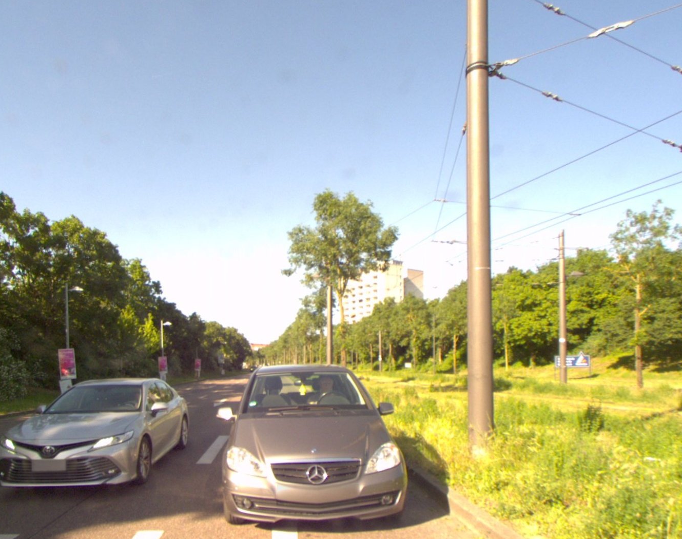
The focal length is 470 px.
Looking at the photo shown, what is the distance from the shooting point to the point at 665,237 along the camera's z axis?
20.9m

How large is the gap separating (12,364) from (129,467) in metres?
22.4

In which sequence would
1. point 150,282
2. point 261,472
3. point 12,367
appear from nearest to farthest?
point 261,472, point 12,367, point 150,282

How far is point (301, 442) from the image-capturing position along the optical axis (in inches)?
168

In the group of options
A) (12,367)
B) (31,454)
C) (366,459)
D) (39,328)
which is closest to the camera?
(366,459)

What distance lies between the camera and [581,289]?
170 feet

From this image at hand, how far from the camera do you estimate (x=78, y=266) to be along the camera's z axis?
95.4 feet

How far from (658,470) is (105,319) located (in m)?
28.2

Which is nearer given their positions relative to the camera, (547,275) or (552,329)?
(552,329)

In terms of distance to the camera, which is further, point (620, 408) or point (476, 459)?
point (620, 408)

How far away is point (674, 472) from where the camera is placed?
5611 millimetres

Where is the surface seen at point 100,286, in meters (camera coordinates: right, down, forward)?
(-15.03, 0.86, 27.24)

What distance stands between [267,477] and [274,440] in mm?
481

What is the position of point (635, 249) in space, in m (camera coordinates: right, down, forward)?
(11.44, -0.49, 21.85)

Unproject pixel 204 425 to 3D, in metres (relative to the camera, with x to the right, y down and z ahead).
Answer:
(-4.09, 4.51, 12.74)

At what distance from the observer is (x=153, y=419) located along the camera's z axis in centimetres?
637

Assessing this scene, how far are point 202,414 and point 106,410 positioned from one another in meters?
9.29

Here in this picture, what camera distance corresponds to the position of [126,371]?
37635mm

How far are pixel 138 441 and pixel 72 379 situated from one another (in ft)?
67.5

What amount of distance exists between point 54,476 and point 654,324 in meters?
40.7

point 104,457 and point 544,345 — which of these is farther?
point 544,345

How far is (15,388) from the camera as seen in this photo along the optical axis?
1951 cm

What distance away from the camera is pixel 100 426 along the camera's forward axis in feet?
18.8
